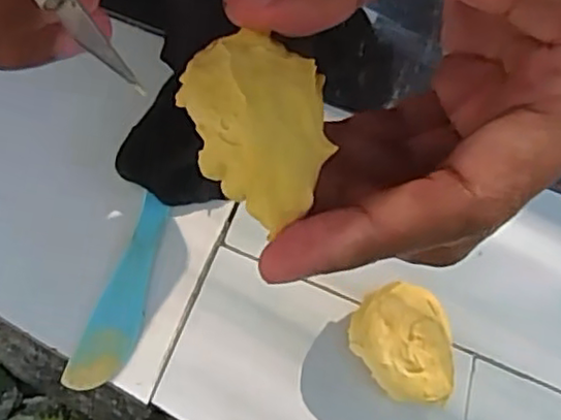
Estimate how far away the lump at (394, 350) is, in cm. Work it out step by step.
Opposite edges: (400, 281), (400, 401)
Actual size ≈ 6.8 cm
Size in the image = 401 − 281 = 120 px
Focal length ≈ 680 px
Distance = focal length × actual size ÷ size in the image = 680 × 6.8 ÷ 120 = 38.5 cm
